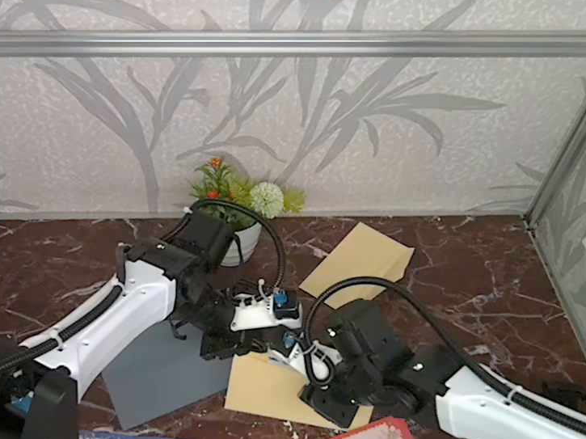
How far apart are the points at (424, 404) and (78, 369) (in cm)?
33.8
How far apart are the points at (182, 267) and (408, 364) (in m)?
0.263
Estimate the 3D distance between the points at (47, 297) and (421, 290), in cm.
69.9
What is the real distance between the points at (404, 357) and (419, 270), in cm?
52.4
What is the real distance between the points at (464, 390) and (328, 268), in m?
0.577
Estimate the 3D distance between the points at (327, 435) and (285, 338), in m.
0.274
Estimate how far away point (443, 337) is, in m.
0.618
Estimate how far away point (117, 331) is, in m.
0.580
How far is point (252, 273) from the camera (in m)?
1.145
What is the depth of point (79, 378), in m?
0.525
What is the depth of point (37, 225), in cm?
122.6
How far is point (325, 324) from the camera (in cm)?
68.2
